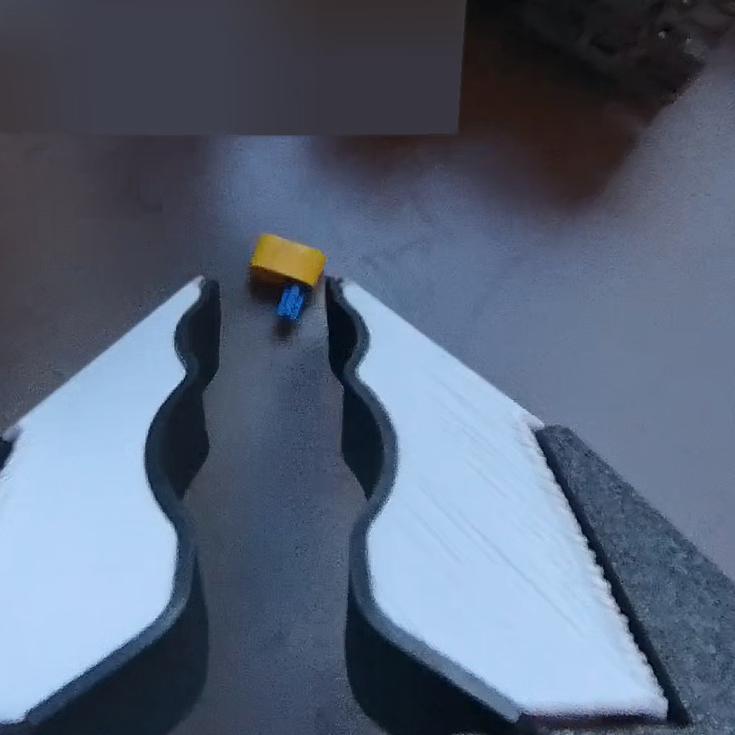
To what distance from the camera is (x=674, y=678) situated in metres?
0.070

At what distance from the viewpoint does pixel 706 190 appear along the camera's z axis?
0.582 feet

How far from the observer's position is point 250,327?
158 mm

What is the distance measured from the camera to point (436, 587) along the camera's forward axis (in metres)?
0.076

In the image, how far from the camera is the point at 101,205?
0.161 meters

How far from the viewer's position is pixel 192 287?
12.6 centimetres

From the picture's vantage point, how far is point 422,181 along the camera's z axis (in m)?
0.171

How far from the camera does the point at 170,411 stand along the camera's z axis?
0.319 feet
